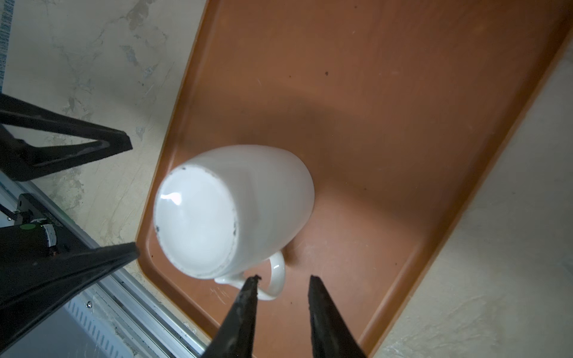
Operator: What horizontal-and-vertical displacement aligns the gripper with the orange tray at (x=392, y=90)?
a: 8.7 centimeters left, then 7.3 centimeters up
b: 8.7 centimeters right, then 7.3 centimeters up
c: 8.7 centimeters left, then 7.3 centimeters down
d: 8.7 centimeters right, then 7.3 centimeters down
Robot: b
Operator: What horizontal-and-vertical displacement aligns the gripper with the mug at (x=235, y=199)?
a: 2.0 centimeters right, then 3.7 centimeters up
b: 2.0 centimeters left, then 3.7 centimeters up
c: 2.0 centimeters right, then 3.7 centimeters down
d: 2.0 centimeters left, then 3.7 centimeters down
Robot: b
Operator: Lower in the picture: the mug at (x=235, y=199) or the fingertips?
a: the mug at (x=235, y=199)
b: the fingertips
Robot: b
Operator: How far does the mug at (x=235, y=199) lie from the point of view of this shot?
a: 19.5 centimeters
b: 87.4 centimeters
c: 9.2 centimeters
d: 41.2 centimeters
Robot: c
